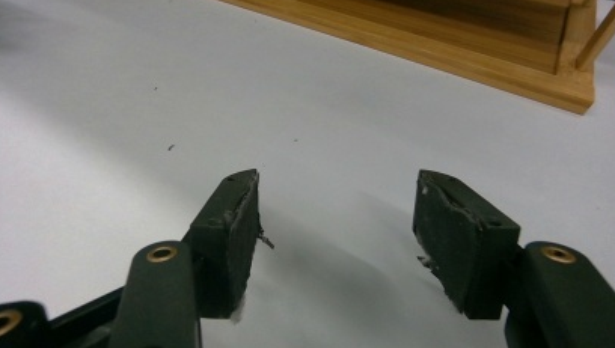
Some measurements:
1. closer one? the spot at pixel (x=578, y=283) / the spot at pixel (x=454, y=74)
The spot at pixel (x=578, y=283)
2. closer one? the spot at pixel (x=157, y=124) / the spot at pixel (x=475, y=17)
The spot at pixel (x=157, y=124)
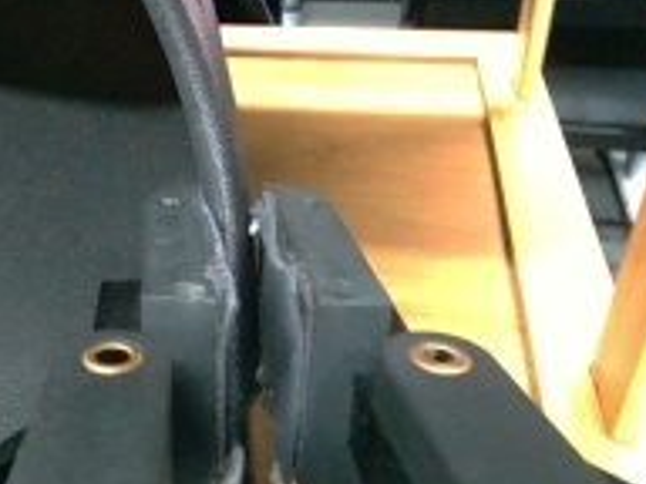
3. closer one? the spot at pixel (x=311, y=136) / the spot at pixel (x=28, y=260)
The spot at pixel (x=28, y=260)
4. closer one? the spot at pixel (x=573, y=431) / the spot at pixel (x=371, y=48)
The spot at pixel (x=573, y=431)
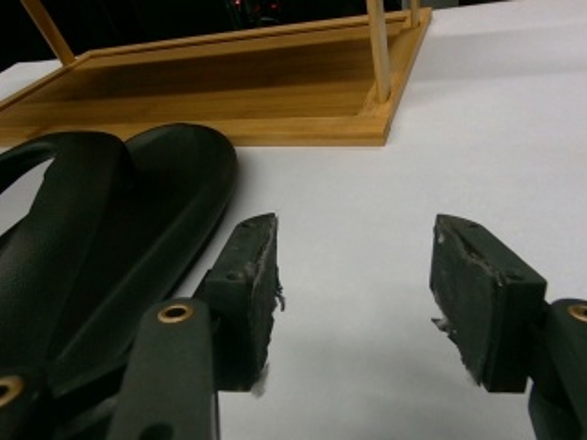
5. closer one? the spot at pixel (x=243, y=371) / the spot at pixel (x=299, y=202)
The spot at pixel (x=243, y=371)
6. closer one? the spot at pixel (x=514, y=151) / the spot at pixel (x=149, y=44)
The spot at pixel (x=514, y=151)
